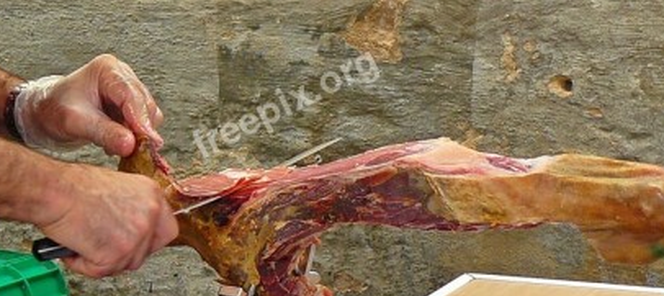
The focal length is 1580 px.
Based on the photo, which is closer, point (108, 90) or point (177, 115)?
point (108, 90)

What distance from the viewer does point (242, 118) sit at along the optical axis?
14.5 feet

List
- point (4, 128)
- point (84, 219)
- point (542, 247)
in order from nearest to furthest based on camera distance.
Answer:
point (84, 219) < point (4, 128) < point (542, 247)

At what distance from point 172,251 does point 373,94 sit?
79 cm

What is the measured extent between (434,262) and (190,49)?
2.96 feet

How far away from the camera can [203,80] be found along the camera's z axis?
14.5 feet

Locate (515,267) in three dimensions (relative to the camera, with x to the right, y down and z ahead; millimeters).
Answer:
(494, 321, 4244)

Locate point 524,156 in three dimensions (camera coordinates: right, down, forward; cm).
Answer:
(50, 2, 413)

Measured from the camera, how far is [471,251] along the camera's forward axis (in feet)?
14.1

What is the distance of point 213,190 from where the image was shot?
2639 mm

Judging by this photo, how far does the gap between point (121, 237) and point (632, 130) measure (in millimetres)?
1950

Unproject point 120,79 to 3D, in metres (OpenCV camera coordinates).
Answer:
(-0.38, -0.12, 2.82)

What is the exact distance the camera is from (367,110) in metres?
4.29

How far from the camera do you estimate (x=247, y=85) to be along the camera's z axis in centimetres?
439

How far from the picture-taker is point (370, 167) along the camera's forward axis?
2.65 m

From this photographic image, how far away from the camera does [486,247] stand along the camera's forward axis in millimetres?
4271

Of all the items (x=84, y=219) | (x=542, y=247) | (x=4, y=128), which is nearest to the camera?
(x=84, y=219)

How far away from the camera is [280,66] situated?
4.35m

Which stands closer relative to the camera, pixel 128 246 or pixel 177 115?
pixel 128 246

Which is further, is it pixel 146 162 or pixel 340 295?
pixel 340 295

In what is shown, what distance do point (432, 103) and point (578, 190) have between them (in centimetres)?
169

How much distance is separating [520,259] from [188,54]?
1.08m

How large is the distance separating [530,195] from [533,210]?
0.08 feet
